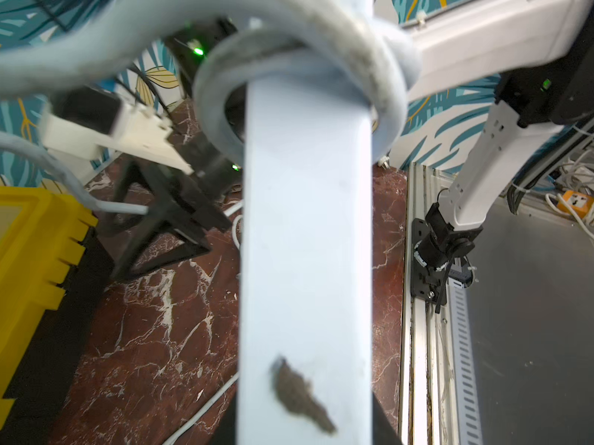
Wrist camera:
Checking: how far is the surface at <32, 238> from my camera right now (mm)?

283 mm

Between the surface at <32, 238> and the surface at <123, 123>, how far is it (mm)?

217 mm

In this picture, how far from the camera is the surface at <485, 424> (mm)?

393 mm

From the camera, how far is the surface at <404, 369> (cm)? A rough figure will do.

43 cm

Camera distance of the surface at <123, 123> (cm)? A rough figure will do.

18 cm

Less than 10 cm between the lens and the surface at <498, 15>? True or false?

False

